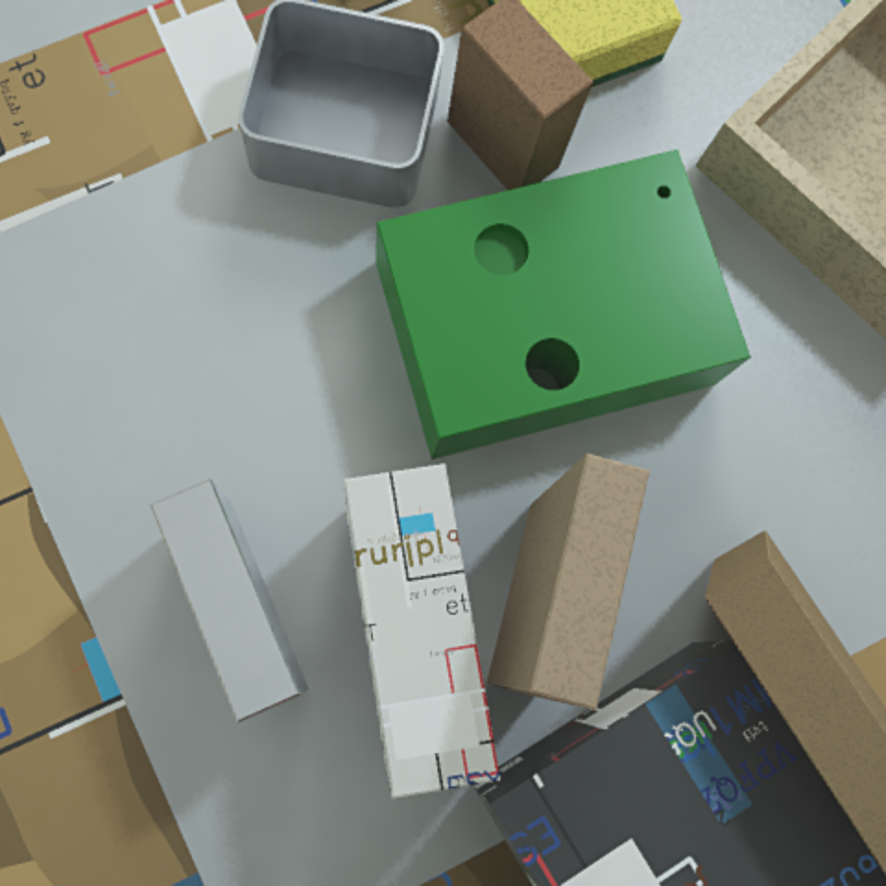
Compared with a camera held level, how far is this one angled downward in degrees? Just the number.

78

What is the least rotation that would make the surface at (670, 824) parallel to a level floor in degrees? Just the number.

0

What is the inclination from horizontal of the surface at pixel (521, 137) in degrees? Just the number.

90

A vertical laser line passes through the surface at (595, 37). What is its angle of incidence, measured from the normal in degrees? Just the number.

1

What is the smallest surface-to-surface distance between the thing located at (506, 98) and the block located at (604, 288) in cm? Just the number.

1

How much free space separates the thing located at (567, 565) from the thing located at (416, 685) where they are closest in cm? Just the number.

1

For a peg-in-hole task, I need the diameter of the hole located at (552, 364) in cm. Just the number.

2

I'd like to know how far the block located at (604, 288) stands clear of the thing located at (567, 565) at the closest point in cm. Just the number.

3

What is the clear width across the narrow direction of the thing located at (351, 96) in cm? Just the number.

6

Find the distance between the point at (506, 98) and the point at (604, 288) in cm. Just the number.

8

